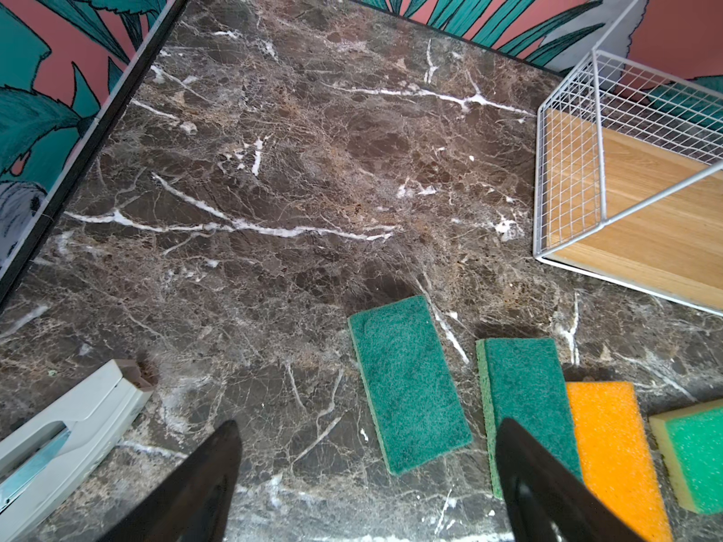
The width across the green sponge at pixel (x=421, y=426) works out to 7.0 cm.
